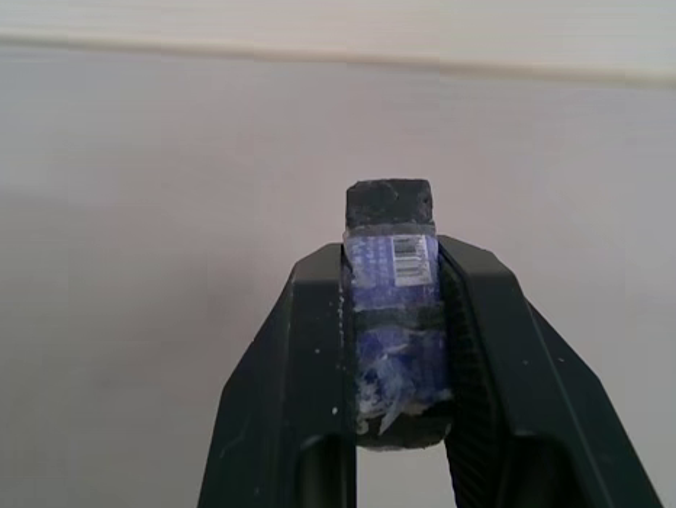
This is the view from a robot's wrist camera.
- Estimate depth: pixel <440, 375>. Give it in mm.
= 75
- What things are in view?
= Gripper jaws, a labelled dark block, a pale surface
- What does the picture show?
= A black gripper holds a small dark block with a worn, purple-blue label above a pale, plain surface.
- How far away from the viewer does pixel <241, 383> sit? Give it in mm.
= 66
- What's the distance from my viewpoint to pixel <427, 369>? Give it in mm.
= 76
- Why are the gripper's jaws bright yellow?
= The gripper's jaws are black, not yellow.
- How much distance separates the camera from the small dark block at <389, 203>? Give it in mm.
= 93
